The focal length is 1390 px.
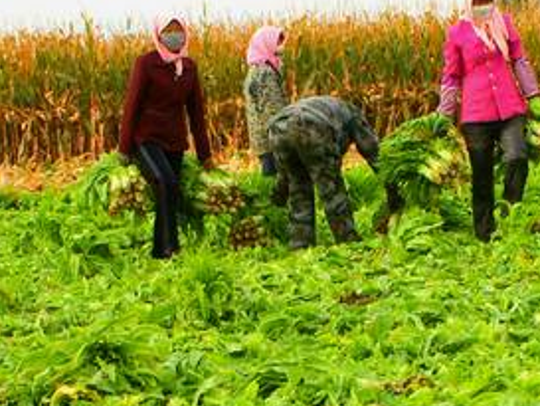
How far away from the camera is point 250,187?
948cm

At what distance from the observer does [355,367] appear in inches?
223

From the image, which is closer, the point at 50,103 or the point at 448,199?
the point at 448,199

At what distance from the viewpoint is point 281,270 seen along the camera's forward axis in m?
8.14

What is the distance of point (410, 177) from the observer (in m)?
9.24

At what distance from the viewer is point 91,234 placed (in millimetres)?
9467

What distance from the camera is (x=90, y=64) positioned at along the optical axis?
19025mm

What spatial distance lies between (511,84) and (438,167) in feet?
2.45

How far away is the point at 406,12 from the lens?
1998cm

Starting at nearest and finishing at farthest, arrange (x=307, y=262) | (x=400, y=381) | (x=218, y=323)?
(x=400, y=381) < (x=218, y=323) < (x=307, y=262)

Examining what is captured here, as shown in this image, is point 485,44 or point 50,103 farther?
point 50,103

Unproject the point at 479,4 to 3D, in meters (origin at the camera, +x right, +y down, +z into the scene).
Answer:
(1.35, -1.27, 8.88)

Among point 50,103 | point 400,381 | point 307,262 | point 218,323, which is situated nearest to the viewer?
point 400,381

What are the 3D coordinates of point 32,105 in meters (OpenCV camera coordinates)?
(-3.19, -1.31, 19.09)

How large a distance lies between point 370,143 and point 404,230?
2.02 ft

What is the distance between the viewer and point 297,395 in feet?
17.6

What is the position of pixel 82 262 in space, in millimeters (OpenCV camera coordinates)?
(-1207, 385, 9064)

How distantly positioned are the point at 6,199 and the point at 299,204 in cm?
605

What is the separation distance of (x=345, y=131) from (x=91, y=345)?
3.44 metres

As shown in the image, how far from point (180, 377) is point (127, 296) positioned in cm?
205

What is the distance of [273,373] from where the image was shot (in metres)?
5.67

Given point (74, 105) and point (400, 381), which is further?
point (74, 105)

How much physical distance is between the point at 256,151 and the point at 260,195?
1.37 metres
